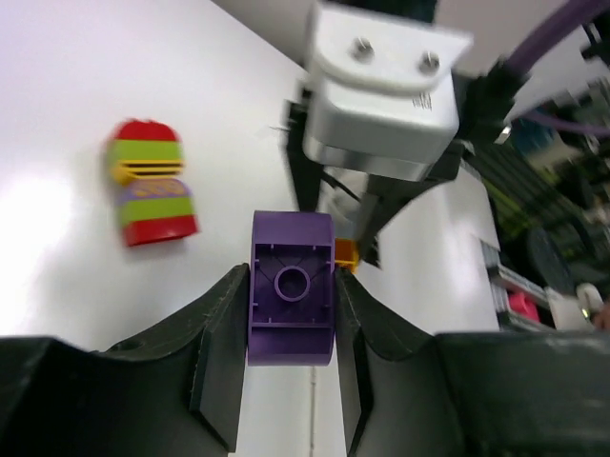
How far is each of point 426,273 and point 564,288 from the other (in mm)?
990

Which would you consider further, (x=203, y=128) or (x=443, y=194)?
(x=443, y=194)

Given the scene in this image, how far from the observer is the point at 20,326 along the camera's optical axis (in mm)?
282

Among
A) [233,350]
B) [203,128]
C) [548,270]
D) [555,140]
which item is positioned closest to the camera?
[233,350]

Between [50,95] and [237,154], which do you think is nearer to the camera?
[50,95]

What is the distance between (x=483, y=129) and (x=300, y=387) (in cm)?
36.4

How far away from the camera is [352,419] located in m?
0.083

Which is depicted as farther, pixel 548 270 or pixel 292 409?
pixel 548 270

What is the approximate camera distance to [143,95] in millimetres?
429

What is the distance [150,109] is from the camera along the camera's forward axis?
0.429 m

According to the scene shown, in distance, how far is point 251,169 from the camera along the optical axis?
1.636 feet

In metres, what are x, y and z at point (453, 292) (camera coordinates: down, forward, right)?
(0.124, 0.723, 0.281)

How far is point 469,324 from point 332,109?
71.8cm

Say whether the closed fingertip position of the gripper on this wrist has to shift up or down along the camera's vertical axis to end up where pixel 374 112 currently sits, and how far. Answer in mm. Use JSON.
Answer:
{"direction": "up", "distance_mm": 52}

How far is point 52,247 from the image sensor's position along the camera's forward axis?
1.032 feet

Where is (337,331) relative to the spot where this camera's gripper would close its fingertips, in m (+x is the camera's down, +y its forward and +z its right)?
(0.013, -0.033, 0.016)

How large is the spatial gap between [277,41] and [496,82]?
2.133 ft

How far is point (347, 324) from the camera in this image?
0.092 meters

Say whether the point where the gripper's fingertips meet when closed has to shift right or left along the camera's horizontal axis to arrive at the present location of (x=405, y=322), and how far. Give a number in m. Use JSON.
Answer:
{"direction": "right", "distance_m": 0.030}

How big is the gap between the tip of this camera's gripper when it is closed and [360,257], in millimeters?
118

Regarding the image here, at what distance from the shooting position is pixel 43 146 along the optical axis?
33.9 centimetres

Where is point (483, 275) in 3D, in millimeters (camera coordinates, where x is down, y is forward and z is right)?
(106, 844, 398)

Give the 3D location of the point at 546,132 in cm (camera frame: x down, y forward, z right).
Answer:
(-113.3, 435.6, 280.2)

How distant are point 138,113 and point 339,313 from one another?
397mm

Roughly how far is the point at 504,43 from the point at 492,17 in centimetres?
6.2

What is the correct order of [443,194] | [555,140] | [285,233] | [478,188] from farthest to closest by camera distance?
[555,140] → [478,188] → [443,194] → [285,233]

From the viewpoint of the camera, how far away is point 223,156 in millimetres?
475
